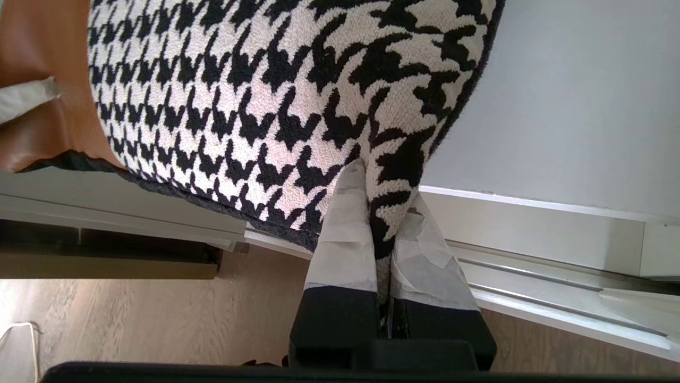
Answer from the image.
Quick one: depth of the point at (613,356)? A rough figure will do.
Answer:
It's 54 centimeters away.
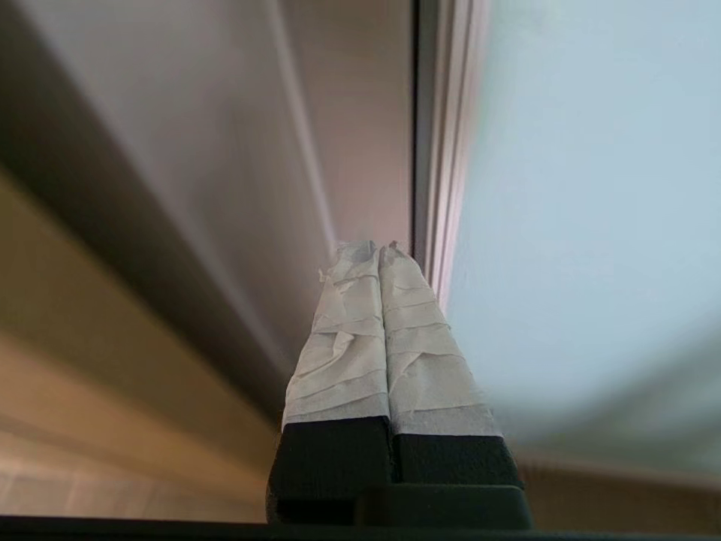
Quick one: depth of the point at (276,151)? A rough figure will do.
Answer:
It's 24 centimeters away.
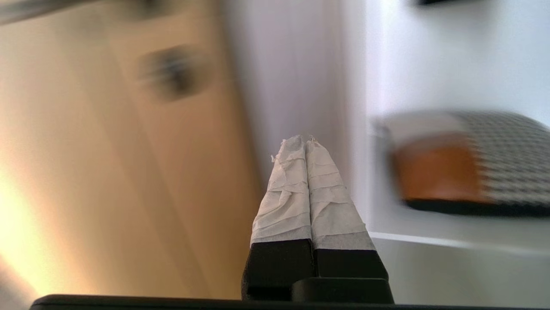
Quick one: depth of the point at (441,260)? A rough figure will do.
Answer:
It's 98 centimeters away.
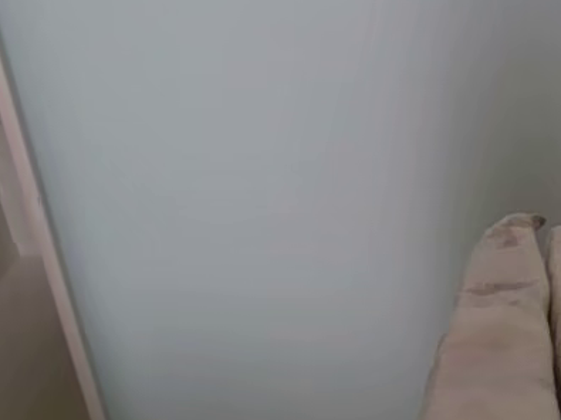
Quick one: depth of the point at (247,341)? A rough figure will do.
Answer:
It's 64 centimeters away.
